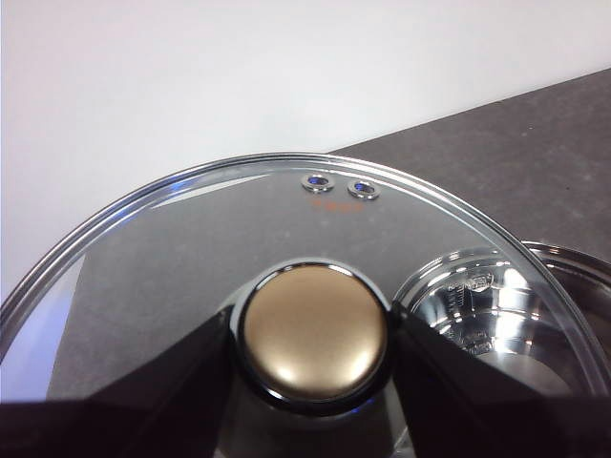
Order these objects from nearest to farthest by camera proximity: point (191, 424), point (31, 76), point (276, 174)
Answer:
point (191, 424)
point (276, 174)
point (31, 76)

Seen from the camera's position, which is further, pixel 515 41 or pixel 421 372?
pixel 515 41

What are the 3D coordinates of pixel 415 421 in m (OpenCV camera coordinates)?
(0.025, 0.046, 0.105)

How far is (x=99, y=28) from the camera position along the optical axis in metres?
0.634

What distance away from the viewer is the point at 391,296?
324 millimetres

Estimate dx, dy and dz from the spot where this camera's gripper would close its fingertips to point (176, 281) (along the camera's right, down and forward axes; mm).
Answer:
(-183, 42, 451)

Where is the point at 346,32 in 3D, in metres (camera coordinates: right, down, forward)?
(0.055, -0.324, 0.716)

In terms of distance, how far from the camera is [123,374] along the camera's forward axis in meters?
0.560

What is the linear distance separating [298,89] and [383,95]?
6.43 inches

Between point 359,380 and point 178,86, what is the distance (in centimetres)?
70.5

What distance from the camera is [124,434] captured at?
0.067 metres

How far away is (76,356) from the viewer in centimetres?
59.7

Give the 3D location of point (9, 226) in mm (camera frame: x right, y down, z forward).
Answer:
(-561, -5, 805)

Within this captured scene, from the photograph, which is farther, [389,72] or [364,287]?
[389,72]

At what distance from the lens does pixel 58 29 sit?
0.622m

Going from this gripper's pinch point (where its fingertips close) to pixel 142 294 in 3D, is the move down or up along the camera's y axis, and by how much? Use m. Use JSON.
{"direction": "down", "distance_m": 0.060}

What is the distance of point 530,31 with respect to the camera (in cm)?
78.5

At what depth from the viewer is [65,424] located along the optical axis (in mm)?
54

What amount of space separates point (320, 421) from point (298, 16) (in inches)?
27.33

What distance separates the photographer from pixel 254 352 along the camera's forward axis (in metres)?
0.104

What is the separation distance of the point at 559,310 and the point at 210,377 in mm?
145

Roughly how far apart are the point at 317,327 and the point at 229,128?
28.30 inches

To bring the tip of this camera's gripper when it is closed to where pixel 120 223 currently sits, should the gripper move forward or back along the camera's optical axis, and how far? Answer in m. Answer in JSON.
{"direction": "forward", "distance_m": 0.056}

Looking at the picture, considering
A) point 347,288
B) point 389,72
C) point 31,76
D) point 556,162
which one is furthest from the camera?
point 389,72

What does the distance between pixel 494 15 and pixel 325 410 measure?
831 millimetres

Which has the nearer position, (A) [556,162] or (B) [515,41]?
(A) [556,162]

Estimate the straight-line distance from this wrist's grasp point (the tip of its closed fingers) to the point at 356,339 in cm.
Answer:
2.9
